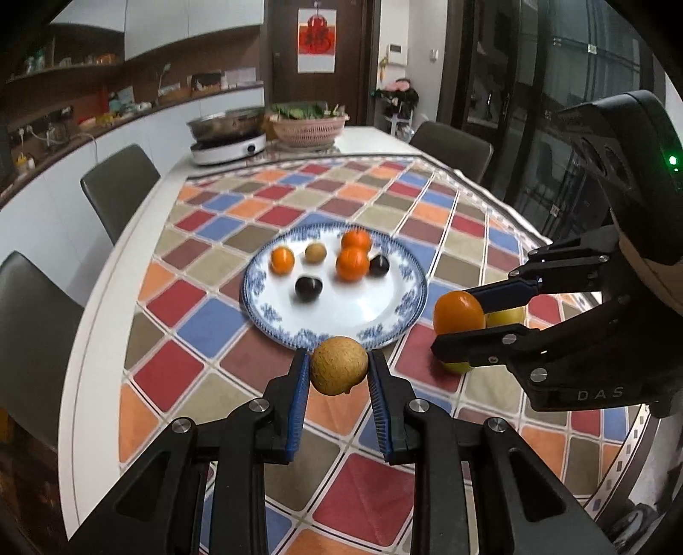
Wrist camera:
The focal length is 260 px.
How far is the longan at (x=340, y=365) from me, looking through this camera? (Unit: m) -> Somewhere near 0.106 m.
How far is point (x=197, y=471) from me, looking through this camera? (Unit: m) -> Somewhere near 0.056 m.
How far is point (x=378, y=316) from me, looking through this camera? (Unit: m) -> Somewhere near 0.277 m.
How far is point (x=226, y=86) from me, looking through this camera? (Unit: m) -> Somewhere near 1.387 m.
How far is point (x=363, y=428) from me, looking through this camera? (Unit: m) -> Somewhere near 0.198 m.
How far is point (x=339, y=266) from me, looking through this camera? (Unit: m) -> Somewhere near 0.303 m.
